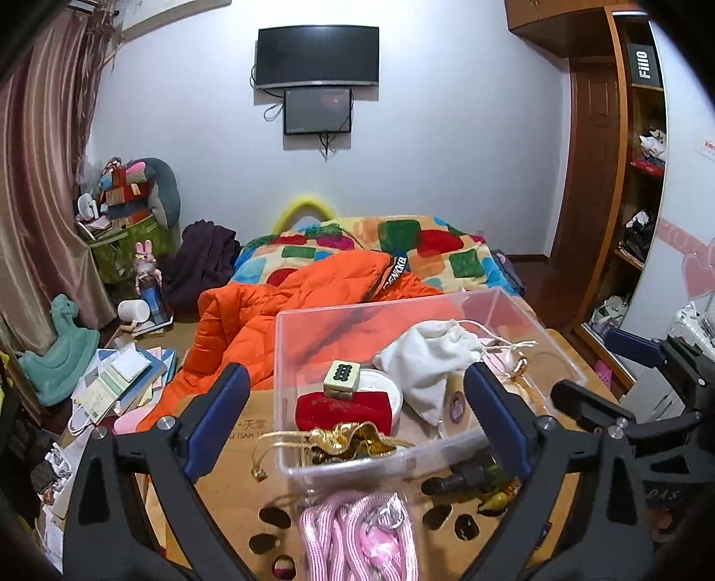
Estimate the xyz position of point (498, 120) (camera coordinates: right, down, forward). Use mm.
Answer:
(1034, -1233, 1546)

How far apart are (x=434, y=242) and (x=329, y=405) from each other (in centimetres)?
79.0

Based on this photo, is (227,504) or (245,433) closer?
(227,504)

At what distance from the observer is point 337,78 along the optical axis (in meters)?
1.267

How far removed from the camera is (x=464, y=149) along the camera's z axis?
1.650 meters

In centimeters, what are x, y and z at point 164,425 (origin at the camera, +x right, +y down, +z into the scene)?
(-5.9, 4.2, 6.1)

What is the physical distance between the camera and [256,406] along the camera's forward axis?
24.4 centimetres

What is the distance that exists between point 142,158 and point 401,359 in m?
1.985

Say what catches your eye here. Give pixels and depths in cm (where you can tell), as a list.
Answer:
- clear box (519, 309)
- pink rope (358, 532)
- white pouch (428, 352): 24.5 cm
- red case (344, 408): 18.3 cm
- wooden table (223, 505): 15.3 cm

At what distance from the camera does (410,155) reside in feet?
5.360

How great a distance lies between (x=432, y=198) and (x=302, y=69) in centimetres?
122.5

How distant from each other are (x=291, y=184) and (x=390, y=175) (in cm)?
64.1

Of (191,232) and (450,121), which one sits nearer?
(191,232)

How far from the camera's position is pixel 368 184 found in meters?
1.699

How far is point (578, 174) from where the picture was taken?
5.156ft

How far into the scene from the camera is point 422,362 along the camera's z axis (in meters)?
0.237

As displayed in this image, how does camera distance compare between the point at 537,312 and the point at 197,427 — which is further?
the point at 537,312

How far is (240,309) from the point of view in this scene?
0.430 meters
